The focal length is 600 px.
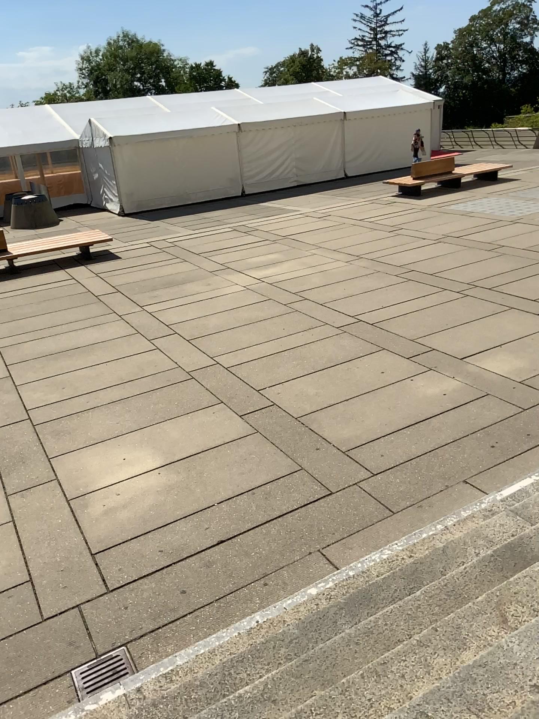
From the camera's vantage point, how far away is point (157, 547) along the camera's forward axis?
13.2 feet

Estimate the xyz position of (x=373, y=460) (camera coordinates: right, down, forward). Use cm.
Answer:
(85, 89, 484)

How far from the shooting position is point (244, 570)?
3.80 m

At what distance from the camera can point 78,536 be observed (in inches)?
165

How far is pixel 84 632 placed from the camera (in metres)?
3.41

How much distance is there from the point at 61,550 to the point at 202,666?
1596 mm

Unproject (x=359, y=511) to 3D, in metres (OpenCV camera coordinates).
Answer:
(0.66, 1.15, 4.29)

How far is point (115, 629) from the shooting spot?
3422 mm

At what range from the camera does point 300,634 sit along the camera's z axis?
298cm

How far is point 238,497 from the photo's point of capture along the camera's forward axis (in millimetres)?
4520

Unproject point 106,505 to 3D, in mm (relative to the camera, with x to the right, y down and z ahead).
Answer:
(-1221, 1162, 4496)

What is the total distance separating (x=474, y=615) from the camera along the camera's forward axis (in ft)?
8.59

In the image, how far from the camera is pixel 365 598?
319cm

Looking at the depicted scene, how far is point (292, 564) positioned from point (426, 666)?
1527mm

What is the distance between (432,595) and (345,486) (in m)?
1.67
